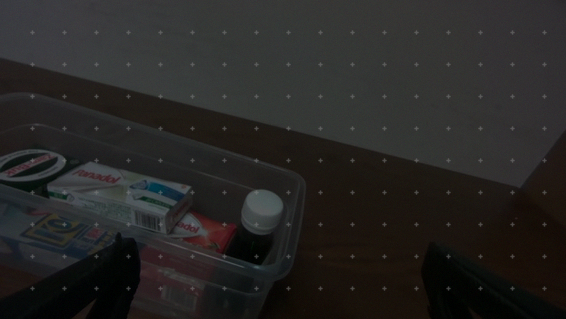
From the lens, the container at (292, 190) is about 28.4 centimetres away.
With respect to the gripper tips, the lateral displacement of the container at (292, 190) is 1.1 centimetres to the right.
